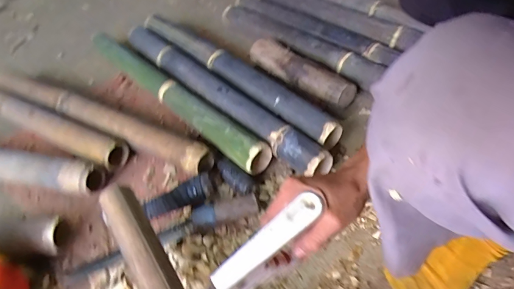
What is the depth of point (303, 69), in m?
0.729
